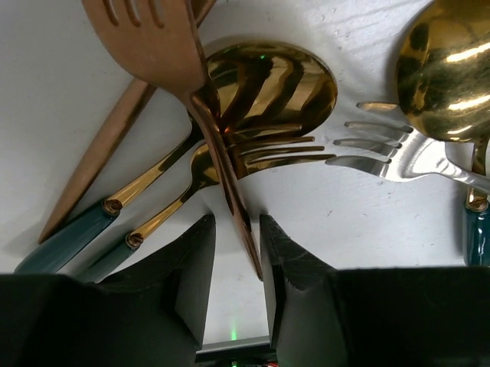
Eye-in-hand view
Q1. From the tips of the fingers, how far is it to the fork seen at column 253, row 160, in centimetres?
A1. Around 4.7 centimetres.

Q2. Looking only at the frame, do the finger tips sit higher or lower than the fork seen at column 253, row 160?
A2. Lower.

